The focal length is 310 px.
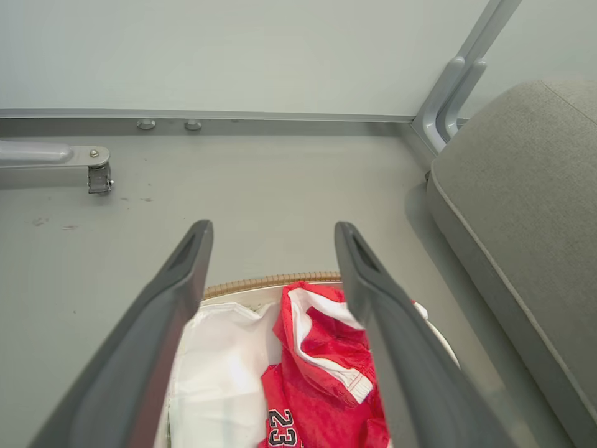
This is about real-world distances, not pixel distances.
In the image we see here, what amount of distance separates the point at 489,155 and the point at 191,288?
0.53 m

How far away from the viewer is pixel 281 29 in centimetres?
51.6

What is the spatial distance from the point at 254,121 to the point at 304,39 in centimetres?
24.9

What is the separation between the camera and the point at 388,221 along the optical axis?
659 mm

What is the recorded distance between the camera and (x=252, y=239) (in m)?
0.55

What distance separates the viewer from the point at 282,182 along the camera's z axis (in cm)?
64.6

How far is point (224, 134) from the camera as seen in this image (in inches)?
27.10

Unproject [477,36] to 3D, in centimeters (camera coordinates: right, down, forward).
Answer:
(37.8, -39.7, 65.3)

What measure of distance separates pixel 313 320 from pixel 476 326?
37.2 cm

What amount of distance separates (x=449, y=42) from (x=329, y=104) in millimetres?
272

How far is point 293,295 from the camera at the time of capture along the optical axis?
0.34 m

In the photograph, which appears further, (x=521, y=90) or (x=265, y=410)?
(x=521, y=90)

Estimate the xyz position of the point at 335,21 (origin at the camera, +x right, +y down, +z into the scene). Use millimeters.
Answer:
(67, -363, 534)

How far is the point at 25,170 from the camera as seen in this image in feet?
1.62

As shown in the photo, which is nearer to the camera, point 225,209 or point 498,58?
point 225,209

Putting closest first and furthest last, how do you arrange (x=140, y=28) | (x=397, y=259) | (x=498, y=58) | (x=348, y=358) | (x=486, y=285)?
1. (x=348, y=358)
2. (x=140, y=28)
3. (x=486, y=285)
4. (x=397, y=259)
5. (x=498, y=58)

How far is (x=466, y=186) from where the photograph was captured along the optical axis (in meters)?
0.52

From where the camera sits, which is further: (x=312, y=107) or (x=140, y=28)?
(x=312, y=107)

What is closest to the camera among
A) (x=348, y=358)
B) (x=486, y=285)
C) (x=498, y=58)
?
(x=348, y=358)

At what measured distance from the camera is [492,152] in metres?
0.48

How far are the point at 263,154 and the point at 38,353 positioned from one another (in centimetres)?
53.4

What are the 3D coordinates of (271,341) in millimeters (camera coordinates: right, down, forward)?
(-34, 148, 386)

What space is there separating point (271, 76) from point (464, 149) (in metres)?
0.37
